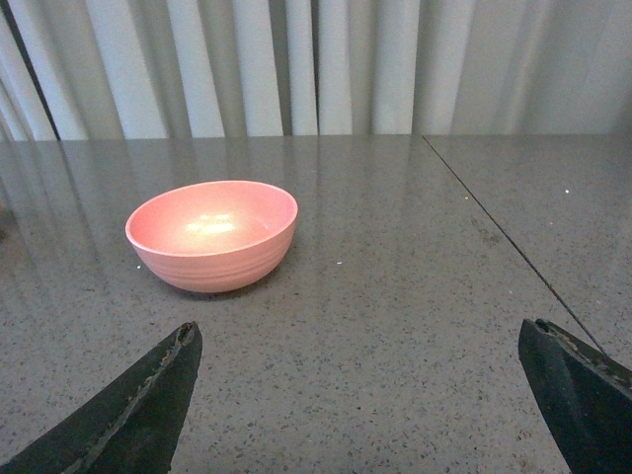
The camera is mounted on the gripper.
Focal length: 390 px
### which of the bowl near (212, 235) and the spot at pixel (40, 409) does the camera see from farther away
bowl near (212, 235)

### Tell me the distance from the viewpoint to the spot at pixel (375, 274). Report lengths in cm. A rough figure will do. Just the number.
33

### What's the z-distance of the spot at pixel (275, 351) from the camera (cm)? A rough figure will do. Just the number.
25

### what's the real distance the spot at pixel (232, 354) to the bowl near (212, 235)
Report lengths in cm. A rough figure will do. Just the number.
15

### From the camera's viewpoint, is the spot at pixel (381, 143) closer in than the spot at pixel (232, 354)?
No

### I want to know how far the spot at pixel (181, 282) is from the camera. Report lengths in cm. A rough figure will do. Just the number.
28

